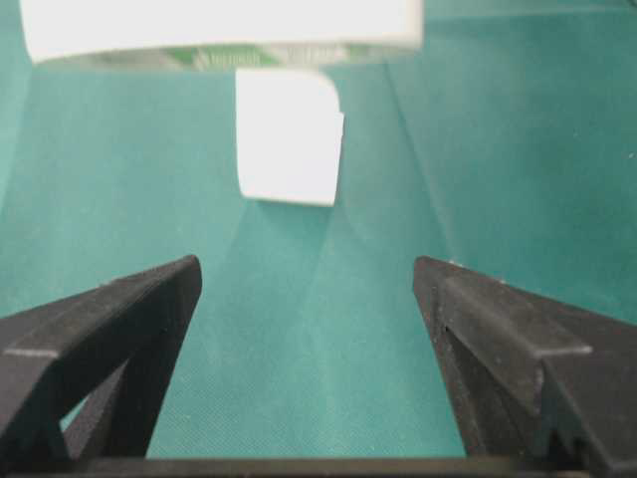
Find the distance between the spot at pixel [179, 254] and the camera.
35.0 cm
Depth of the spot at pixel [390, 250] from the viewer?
35.7 cm
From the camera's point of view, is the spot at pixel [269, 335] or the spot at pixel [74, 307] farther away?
the spot at pixel [269, 335]
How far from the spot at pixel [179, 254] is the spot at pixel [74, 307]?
24.2 cm
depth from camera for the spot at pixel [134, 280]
12.9 cm
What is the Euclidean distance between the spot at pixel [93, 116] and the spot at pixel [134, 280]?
32.0 cm
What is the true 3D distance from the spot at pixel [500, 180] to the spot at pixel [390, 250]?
8.9 cm
